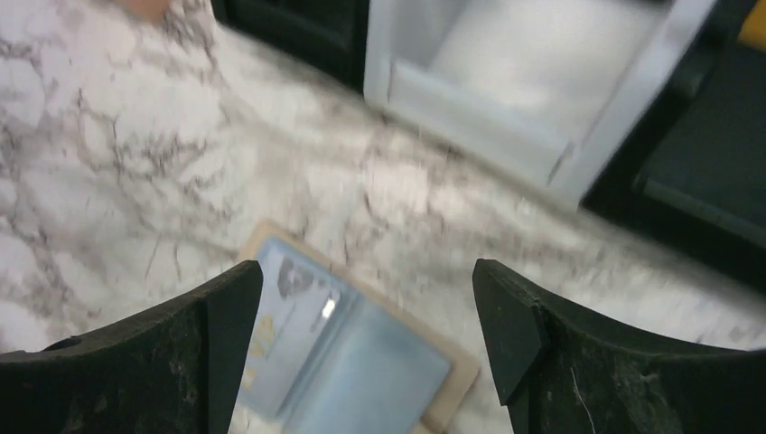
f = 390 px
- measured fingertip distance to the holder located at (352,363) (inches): 3.6
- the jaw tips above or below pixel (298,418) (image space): above
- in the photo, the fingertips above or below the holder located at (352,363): above
